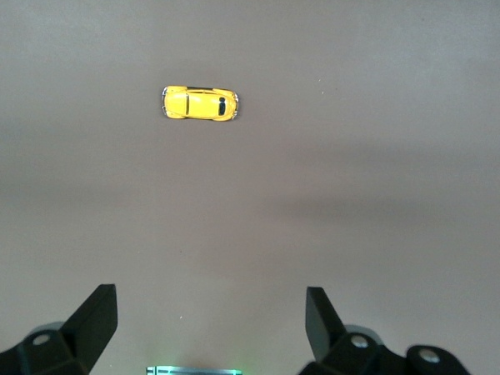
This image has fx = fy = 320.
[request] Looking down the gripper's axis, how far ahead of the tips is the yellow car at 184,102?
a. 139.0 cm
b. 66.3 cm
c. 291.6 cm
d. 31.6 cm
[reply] d.
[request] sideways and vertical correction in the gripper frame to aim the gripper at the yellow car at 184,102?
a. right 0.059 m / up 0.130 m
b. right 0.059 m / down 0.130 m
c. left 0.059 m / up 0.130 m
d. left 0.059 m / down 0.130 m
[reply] c.
